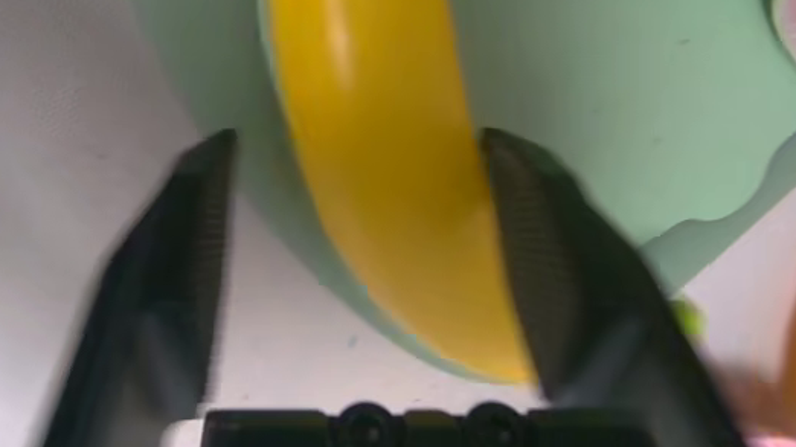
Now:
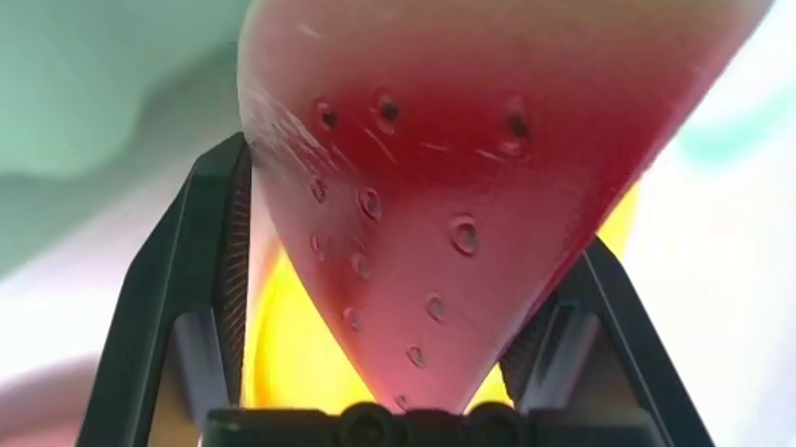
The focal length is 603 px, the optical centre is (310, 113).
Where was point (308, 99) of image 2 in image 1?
moved
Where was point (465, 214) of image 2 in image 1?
moved
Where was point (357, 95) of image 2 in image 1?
moved
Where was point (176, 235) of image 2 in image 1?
on the gripper
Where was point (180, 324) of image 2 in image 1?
on the gripper
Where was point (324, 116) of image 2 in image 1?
moved
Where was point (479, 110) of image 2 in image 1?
moved
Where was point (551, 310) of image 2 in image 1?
on the gripper
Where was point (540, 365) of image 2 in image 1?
on the gripper
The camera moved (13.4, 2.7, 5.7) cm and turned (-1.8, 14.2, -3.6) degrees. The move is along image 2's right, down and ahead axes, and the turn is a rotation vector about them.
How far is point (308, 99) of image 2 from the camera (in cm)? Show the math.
Same point in image 1: it moved, so can't triangulate
Estimated depth ≈ 9.6 cm
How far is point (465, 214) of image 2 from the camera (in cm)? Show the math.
Same point in image 1: it moved, so can't triangulate
Estimated depth ≈ 7.9 cm
